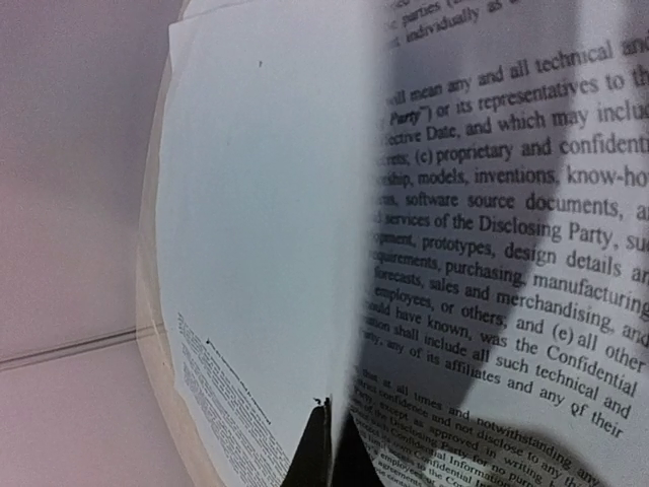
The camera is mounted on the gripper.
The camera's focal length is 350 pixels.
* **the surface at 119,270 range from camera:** 0.510 meters
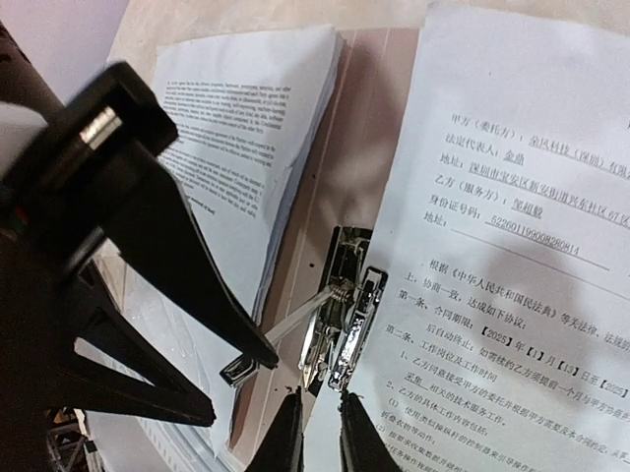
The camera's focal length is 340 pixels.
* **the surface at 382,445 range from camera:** 0.064 meters
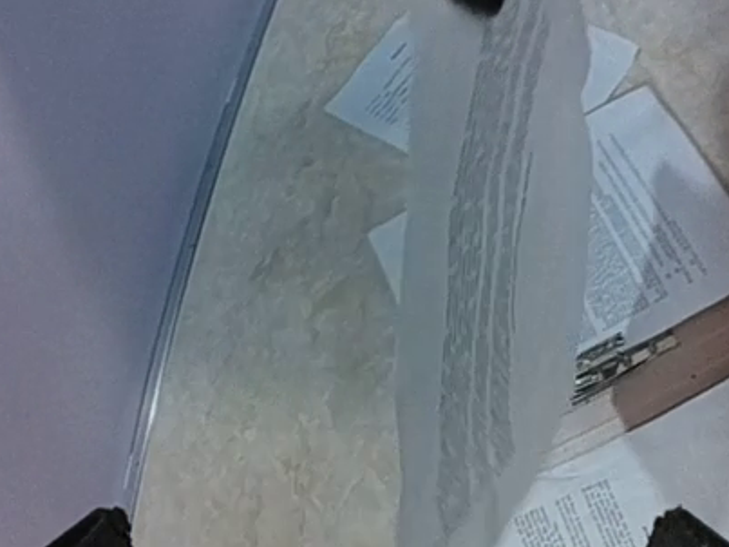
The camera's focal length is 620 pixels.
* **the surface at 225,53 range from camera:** 0.822 meters
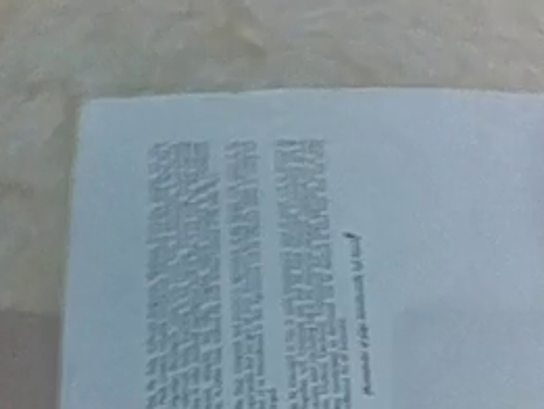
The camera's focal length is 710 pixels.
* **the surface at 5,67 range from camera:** 0.348 meters
